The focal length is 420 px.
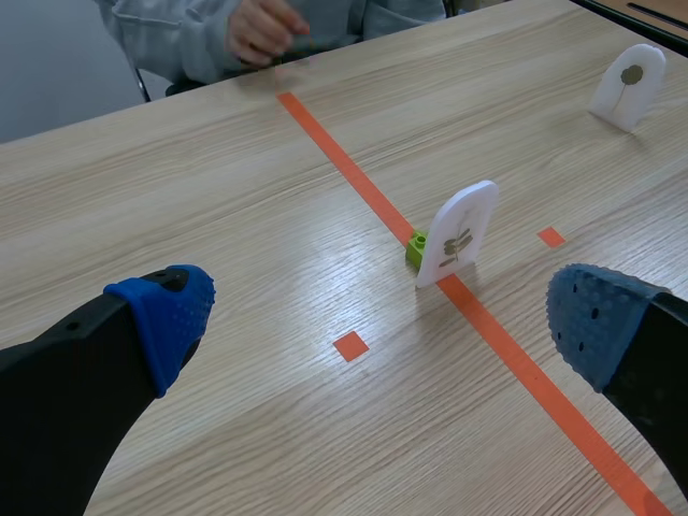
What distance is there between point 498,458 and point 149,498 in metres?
0.23

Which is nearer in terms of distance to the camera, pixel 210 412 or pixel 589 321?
pixel 589 321

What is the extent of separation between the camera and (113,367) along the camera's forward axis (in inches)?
3.12

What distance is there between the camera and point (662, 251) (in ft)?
1.27

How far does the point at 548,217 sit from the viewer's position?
0.41m

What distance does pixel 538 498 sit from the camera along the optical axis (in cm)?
26.7

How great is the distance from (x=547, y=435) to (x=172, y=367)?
0.914 feet

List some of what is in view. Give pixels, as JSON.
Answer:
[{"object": "small green block", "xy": [417, 249]}]

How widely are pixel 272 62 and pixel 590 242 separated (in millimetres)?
439

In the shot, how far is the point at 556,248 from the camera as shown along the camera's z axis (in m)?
0.39

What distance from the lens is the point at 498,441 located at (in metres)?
0.29

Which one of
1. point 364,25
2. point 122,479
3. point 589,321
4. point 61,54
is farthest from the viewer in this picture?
point 61,54

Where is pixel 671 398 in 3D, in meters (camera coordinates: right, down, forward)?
(0.060, 0.024, 0.077)

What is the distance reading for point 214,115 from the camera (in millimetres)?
493

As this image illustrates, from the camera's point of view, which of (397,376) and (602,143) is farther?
(602,143)

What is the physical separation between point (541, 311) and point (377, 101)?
12.38 inches

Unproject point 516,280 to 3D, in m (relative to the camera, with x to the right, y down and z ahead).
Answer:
(0.146, 0.012, 0.365)

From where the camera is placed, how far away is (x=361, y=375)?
0.31 m
